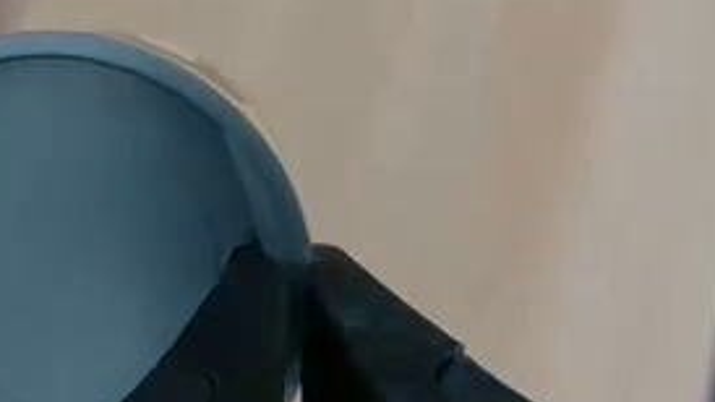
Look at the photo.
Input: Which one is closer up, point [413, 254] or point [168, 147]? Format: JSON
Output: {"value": "point [168, 147]"}
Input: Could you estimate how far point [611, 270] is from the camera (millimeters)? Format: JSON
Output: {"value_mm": 392}
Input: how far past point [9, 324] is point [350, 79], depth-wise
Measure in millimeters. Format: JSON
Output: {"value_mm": 256}
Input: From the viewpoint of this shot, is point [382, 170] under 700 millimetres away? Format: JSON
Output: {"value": true}
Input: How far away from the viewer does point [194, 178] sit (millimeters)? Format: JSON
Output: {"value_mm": 114}
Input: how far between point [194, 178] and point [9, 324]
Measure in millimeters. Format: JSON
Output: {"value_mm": 33}
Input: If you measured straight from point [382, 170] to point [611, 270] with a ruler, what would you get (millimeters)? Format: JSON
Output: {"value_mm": 109}
